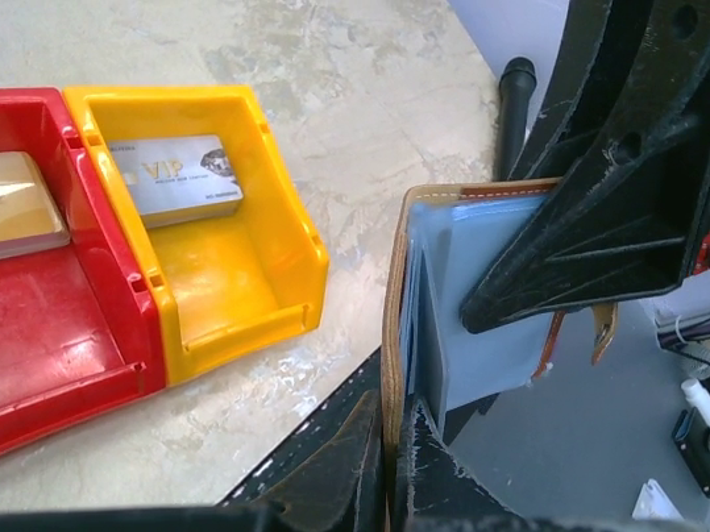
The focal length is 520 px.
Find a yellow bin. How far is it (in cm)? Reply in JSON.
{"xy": [235, 281], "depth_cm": 40.0}
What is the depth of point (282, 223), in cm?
37.5
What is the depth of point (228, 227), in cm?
40.7
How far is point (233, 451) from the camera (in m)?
0.369
